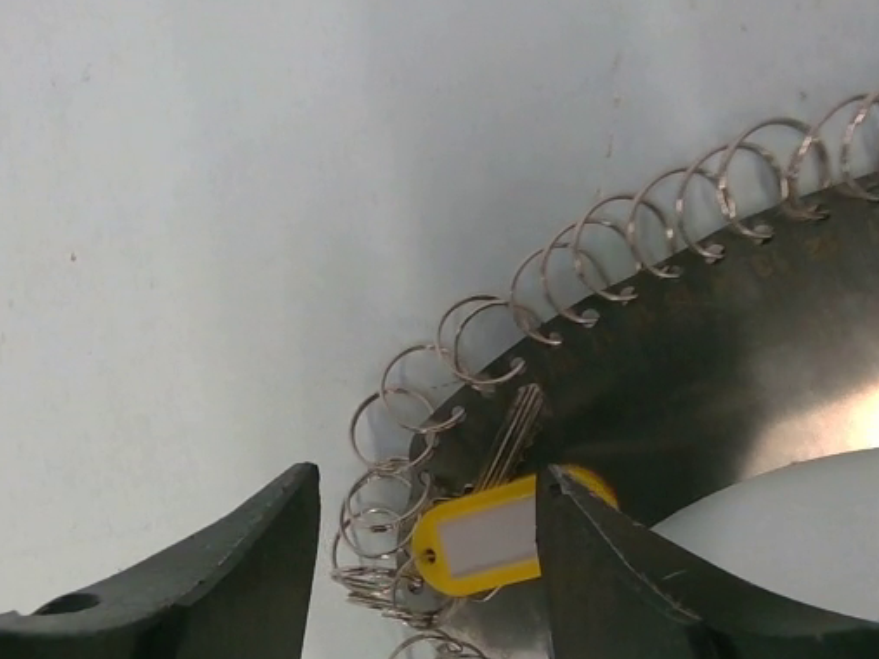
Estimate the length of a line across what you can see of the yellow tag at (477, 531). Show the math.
True size: about 2.3 cm
Endpoints: (467, 495), (494, 586)
Apparent size = sqrt((494 - 467)^2 + (586 - 495)^2) = 95 px
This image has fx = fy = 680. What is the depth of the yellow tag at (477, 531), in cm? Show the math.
Distance = focal length * true size / apparent size = 680 * 2.3 / 95 = 16.5 cm
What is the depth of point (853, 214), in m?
0.132
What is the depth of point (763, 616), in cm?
7.0
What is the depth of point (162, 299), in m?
0.213
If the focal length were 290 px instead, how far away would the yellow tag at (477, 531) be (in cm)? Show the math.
Distance = focal length * true size / apparent size = 290 * 2.3 / 95 = 7.0 cm
